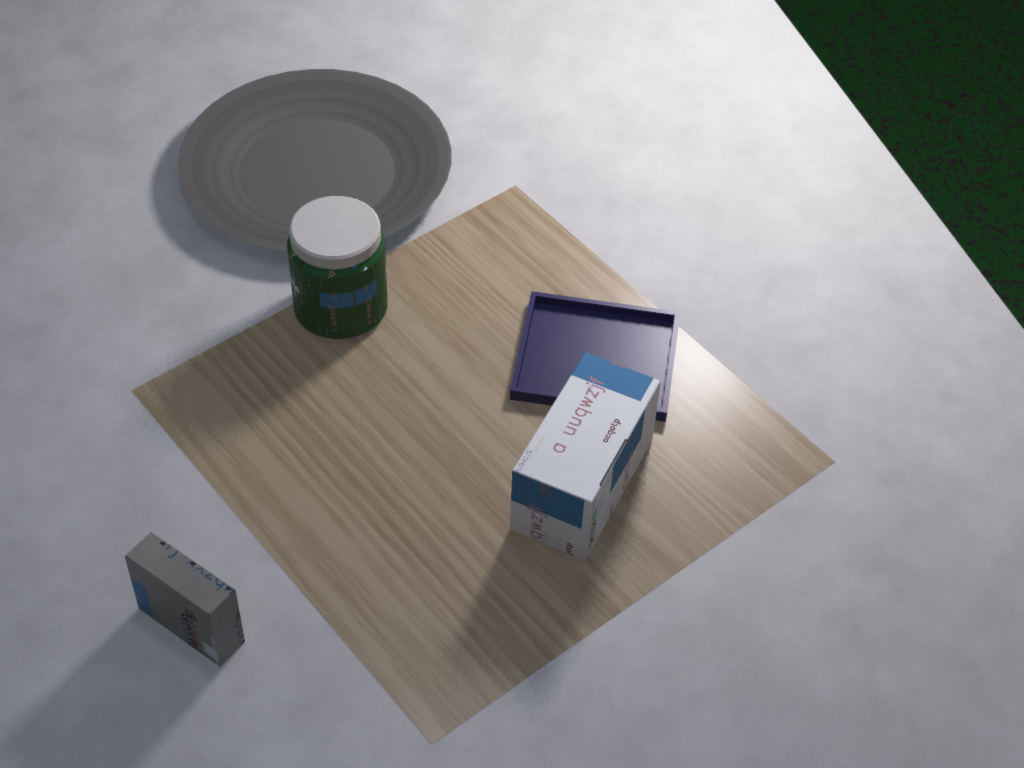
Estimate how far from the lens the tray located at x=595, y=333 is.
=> 1.42 metres
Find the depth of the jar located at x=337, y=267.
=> 1.34 metres
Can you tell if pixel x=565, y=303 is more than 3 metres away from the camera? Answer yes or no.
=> no
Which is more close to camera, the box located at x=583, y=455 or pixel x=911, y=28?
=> the box located at x=583, y=455
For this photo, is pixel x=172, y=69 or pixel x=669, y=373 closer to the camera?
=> pixel x=669, y=373
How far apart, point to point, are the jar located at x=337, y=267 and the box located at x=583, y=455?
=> 0.27 metres
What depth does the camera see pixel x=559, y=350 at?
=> 1.41 metres
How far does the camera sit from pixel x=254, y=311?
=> 1.43 metres
